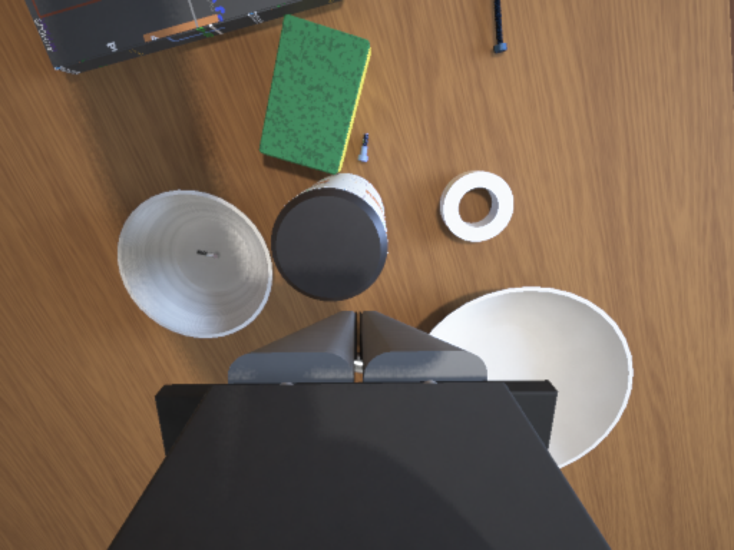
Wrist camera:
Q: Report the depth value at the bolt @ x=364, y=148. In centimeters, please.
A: 31.1 centimeters
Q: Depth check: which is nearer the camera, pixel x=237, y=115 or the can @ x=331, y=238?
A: The can @ x=331, y=238
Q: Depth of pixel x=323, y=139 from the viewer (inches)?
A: 11.2 inches
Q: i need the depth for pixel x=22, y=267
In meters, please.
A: 0.355 meters
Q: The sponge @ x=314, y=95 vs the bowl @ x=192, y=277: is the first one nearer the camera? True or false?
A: True
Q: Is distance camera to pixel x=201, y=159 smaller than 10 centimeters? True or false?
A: False
